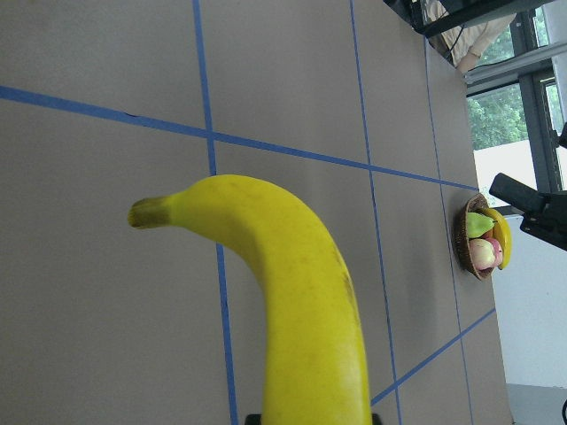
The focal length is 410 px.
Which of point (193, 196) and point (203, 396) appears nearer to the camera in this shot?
point (193, 196)

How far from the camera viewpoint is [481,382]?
1.148 metres

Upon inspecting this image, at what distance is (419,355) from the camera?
847mm

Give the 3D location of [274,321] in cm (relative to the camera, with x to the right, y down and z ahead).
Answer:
(-0.2, 2.8, 10.9)

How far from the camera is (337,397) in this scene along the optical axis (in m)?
0.093

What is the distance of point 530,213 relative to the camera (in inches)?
14.69

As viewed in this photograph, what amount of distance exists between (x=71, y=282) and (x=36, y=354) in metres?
0.057

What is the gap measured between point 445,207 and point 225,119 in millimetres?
792

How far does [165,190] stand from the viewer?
1.352 ft

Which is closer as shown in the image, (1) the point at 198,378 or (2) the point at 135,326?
(2) the point at 135,326

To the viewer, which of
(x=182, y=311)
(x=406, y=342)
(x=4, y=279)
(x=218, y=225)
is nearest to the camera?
(x=218, y=225)

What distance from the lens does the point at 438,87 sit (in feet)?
3.865

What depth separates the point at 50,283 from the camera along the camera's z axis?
1.047 ft

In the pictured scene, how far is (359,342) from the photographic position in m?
0.106

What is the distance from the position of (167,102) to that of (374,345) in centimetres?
51.8

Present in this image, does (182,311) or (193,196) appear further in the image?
(182,311)

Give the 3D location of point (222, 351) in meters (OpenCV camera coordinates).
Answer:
(-0.066, 0.149, 0.444)

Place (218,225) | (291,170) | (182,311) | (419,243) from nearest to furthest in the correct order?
(218,225)
(182,311)
(291,170)
(419,243)

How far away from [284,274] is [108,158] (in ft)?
1.008

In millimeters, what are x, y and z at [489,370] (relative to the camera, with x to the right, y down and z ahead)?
(615, 467, 1224)

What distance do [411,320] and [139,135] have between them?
663mm

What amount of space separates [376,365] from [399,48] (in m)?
0.712

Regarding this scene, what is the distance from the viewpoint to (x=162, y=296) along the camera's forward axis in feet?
1.294
